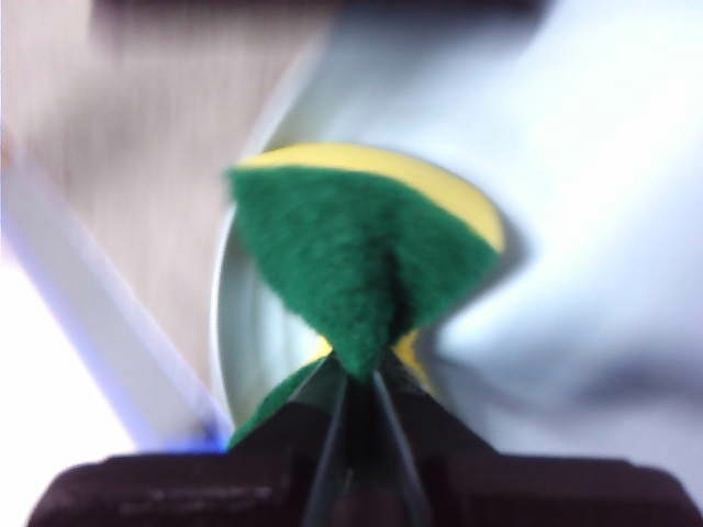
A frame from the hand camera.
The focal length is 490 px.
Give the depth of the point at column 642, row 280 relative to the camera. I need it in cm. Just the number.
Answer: 20.4
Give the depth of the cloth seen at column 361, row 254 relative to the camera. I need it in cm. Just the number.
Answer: 16.8
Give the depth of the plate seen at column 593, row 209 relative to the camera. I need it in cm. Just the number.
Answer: 21.1
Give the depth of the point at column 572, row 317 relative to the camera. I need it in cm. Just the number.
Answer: 21.0
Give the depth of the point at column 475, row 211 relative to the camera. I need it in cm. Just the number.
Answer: 21.6
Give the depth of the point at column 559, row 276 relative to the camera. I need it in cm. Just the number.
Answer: 21.2
